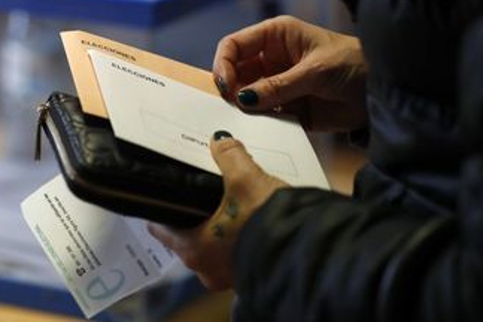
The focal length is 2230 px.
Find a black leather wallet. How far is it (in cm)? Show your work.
Location: (124, 169)
Endpoints: (39, 122), (209, 215)
Size in pixels = √((209 − 39)² + (215 − 122)²) = 194 px
Physical size ≈ 17.0 cm
Depth = focal length × physical size / size in pixels = 2230 × 17.0 / 194 = 195.4 cm
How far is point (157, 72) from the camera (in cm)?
215.9
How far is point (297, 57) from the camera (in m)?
2.23
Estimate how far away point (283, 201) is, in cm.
189.9
